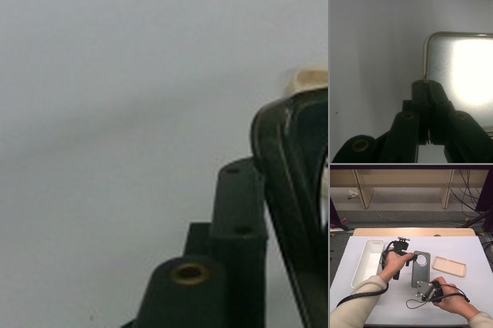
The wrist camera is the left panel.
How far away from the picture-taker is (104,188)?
0.759 feet

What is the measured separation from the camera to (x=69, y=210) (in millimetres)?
225

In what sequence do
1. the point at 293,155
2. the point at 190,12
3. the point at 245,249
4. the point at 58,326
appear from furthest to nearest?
1. the point at 190,12
2. the point at 58,326
3. the point at 293,155
4. the point at 245,249

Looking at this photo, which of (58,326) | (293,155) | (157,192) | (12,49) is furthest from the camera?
(12,49)

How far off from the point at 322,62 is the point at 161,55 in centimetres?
10.1

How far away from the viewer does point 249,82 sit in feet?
0.89

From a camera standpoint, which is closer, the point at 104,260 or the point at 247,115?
the point at 104,260

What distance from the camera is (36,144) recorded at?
236 mm

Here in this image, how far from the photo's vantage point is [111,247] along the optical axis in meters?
0.22

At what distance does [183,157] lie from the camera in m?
0.24

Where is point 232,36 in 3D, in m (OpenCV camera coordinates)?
(0.041, -0.077, 0.284)

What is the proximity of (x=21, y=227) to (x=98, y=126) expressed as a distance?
0.197 ft

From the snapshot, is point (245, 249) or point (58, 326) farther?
point (58, 326)

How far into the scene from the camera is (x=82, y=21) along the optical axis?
0.887 ft

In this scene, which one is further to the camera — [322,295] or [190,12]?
[190,12]

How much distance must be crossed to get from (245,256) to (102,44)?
0.21m

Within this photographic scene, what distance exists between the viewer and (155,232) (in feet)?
0.74

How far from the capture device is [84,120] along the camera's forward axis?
0.805 ft

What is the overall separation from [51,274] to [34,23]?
133 mm

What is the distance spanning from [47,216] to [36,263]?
0.02 m

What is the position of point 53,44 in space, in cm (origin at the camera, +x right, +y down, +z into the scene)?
(-5.5, -6.2, 26.1)

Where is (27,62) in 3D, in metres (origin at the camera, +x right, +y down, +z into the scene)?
(-0.066, -0.051, 0.254)
